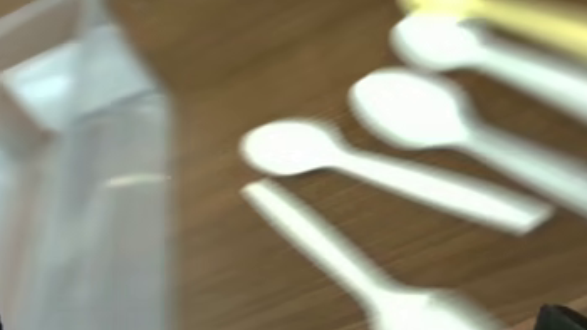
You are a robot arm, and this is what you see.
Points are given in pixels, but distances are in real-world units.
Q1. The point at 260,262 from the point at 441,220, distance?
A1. That's roughly 8.9 centimeters.

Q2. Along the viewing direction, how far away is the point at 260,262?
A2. 27.2 centimeters.

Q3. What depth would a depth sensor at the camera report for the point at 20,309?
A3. Close to 31.5 centimeters.

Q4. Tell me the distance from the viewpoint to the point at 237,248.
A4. It's 28.3 centimeters away.

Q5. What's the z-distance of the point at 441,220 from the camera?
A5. The camera is 24.8 centimeters from the point at 441,220.

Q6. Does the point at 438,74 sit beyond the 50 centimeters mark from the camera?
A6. No

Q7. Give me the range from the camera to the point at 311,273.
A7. Roughly 25.7 centimeters from the viewpoint.

